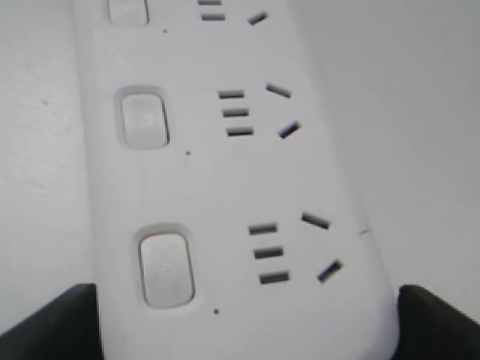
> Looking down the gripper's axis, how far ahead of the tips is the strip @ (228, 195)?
14 millimetres
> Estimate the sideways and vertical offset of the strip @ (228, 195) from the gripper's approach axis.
left 6 millimetres, then up 33 millimetres
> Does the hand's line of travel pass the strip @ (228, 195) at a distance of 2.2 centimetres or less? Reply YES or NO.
NO
